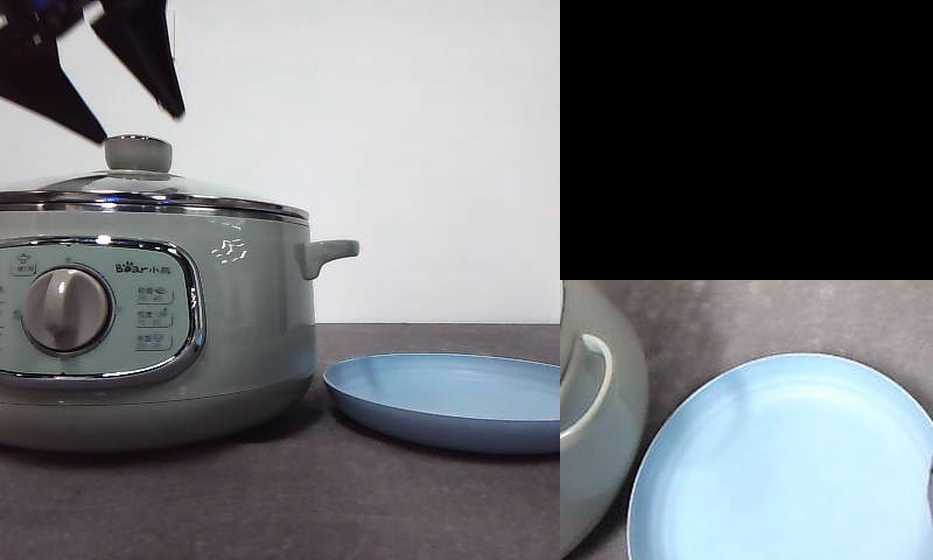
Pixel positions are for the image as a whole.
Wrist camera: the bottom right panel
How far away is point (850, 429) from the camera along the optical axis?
41.2cm

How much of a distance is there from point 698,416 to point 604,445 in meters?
0.074

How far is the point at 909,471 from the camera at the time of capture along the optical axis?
15.23 inches

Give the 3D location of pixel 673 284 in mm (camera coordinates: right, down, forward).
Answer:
(-61, -112, 521)

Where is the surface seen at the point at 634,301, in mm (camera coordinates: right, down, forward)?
(-95, -99, 526)

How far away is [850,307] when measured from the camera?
45.5 centimetres

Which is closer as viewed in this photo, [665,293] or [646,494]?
[646,494]

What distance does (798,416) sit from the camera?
0.429 m

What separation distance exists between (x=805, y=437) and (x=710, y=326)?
0.127 m

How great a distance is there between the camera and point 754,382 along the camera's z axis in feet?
1.428

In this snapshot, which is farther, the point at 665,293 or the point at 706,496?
the point at 665,293

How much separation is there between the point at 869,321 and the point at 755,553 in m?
0.176

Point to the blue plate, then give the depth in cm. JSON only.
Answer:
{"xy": [789, 512], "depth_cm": 40.4}

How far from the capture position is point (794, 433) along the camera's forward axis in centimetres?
42.5

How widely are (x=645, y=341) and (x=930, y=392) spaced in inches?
8.80

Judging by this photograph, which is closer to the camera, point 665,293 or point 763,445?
point 763,445

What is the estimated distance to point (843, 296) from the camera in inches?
18.18

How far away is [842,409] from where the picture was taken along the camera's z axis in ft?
1.369
